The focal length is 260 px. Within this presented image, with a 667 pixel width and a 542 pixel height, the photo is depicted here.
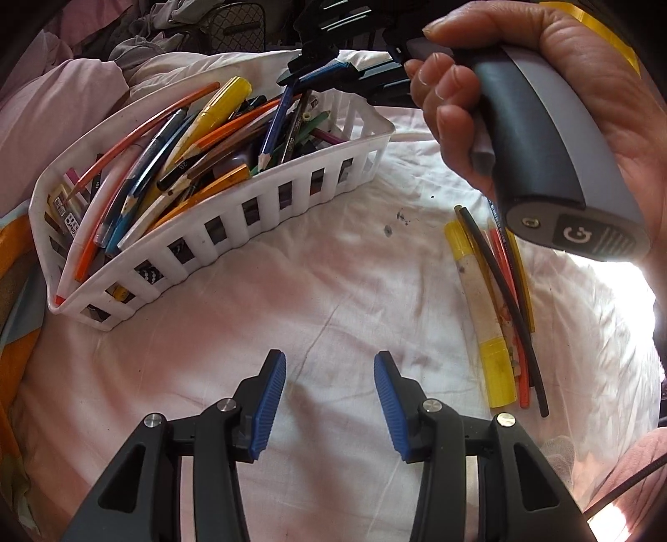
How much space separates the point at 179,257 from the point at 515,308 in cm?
22.7

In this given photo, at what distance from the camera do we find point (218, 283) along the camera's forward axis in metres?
0.154

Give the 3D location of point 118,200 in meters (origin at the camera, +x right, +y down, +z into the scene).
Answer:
(-0.117, -0.050, 0.101)

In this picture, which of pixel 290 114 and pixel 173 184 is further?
pixel 290 114

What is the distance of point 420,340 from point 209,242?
0.478 ft

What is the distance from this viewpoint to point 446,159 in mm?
67

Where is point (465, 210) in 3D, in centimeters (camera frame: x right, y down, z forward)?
(10.7, -6.1, 17.3)

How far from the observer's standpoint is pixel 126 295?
0.123 metres

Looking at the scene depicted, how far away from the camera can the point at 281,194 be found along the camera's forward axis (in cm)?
15.2

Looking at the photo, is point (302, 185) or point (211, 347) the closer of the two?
point (211, 347)

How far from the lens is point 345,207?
18.8 centimetres

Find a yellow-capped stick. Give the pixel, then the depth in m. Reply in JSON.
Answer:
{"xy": [486, 313], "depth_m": 0.150}

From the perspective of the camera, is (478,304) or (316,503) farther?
(478,304)

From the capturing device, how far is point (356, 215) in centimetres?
18.5

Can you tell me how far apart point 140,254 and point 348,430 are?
148mm

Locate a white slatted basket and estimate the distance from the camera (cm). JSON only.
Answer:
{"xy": [266, 188], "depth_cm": 13.6}

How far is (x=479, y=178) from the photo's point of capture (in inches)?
2.62

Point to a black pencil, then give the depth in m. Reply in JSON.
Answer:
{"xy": [513, 309], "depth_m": 0.148}

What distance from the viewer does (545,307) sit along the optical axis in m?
0.158

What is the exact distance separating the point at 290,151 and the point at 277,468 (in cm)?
18.7
